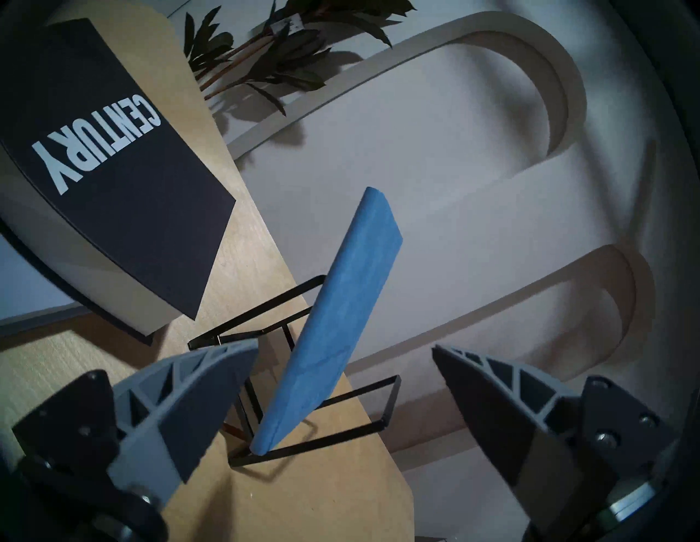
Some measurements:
- Can you tell how far the surface at [581, 308] is from the camera? A rough figure will do.
- Close to 1349 mm.
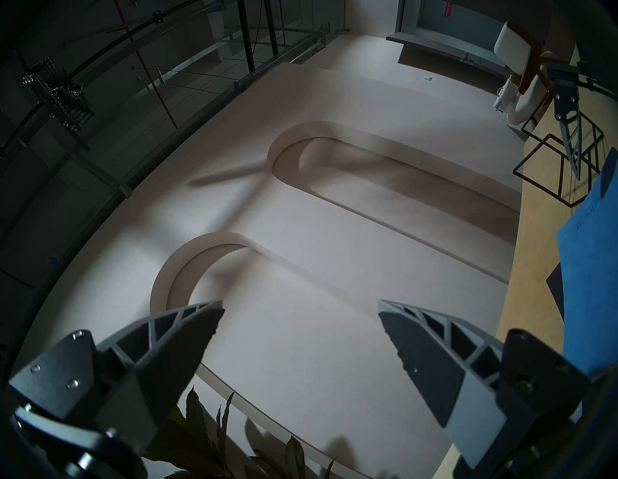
- Can you tell how far the surface at [466, 73] is from the camera? A rough figure will do.
- Close to 2678 mm.
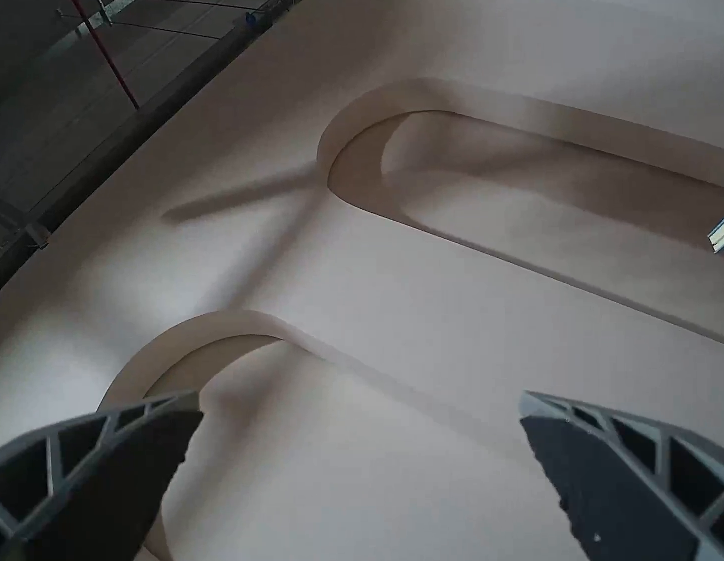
- Can you tell how far the surface at [629, 38] is from the camera? A rough figure will do.
- Close to 1992 mm.
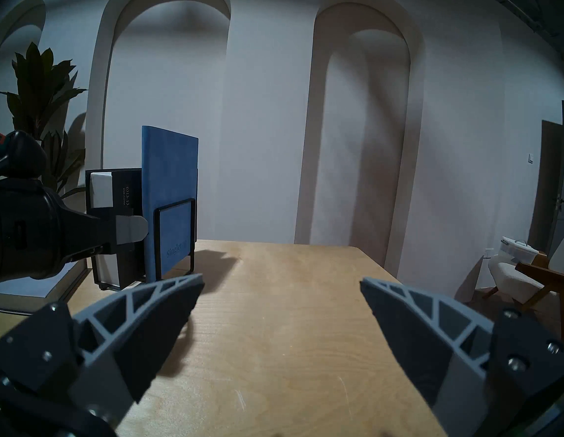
- Can you tell how far the surface at [108, 5] is from the camera? A rough figure will do.
- Close to 1066 mm.
